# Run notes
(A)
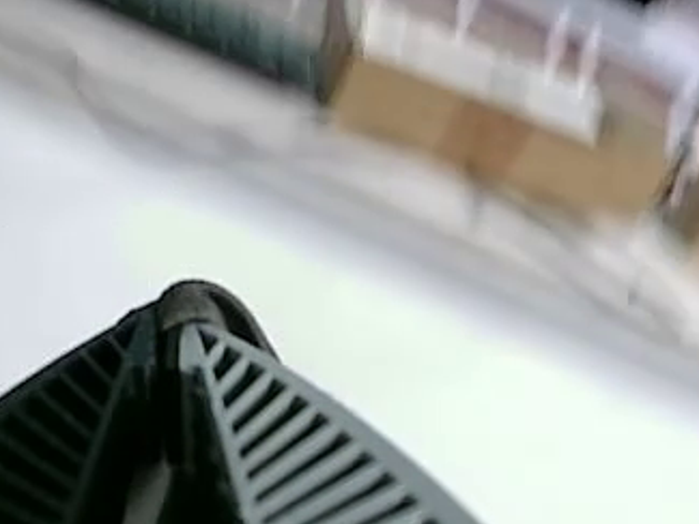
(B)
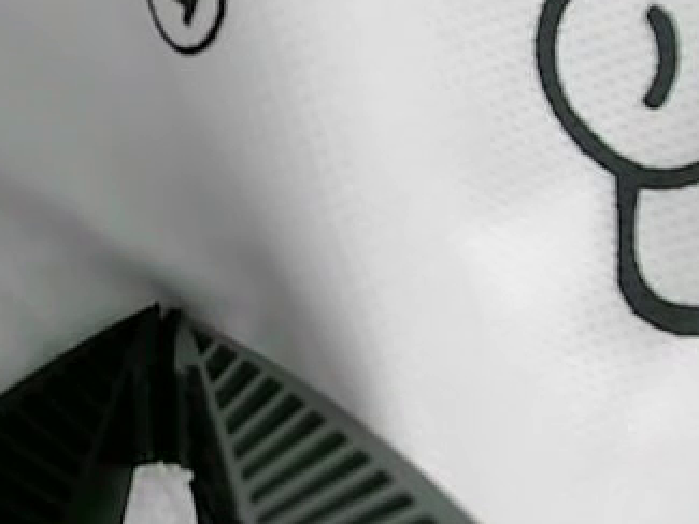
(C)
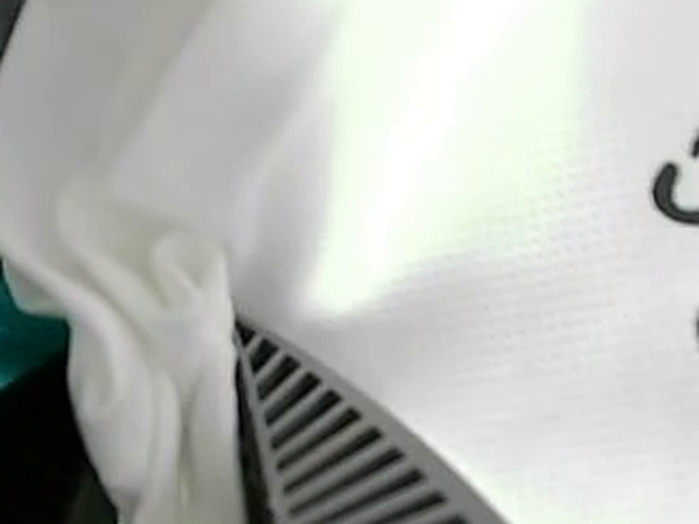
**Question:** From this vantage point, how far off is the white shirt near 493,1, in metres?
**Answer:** The camera is 0.137 m from the white shirt near 493,1.

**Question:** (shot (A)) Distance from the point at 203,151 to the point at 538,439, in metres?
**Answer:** approx 0.268 m

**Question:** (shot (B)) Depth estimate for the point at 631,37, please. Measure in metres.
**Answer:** 0.124 m, roughly.

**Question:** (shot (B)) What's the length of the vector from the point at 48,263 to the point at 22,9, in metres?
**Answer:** My estimate is 0.039 m.

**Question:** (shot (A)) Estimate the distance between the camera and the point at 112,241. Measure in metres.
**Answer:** Somewhere near 0.533 m.

